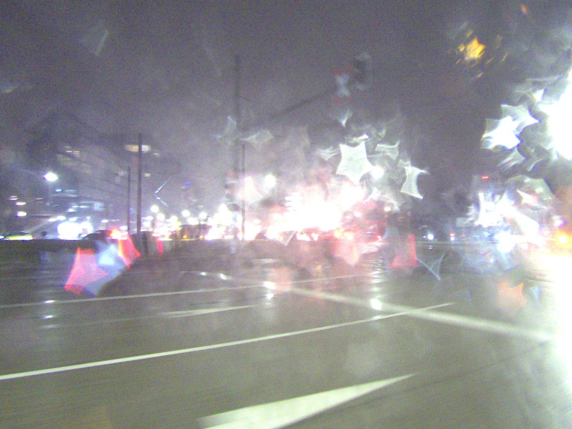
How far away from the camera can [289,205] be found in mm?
72755

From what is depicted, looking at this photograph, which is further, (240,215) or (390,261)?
(240,215)

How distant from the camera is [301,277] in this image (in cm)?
1092

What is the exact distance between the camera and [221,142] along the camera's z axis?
57.5ft

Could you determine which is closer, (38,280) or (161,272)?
(38,280)

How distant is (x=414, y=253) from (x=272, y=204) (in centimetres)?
5310

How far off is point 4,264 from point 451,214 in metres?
42.4

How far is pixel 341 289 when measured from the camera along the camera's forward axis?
347 inches

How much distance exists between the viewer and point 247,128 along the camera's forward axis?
17542 mm

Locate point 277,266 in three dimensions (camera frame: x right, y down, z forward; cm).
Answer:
(-25, 165, 1310)

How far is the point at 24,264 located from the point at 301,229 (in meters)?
38.4

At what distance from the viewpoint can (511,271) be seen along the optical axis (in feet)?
40.5

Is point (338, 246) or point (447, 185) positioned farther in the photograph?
point (447, 185)

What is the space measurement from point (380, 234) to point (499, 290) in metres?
49.4

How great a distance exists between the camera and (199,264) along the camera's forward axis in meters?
13.7

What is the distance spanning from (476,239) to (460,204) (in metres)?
4.17

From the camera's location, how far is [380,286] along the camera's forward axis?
9.37m

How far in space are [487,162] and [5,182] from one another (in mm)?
68503

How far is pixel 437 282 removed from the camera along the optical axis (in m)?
9.75

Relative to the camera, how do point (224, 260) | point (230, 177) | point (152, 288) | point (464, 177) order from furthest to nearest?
point (464, 177), point (230, 177), point (224, 260), point (152, 288)

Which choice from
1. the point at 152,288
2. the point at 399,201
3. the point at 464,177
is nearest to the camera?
the point at 152,288

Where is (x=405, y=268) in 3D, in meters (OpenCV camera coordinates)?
(3.89, 1.69, 12.70)

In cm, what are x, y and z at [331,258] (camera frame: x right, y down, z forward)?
(189, 172, 1620)
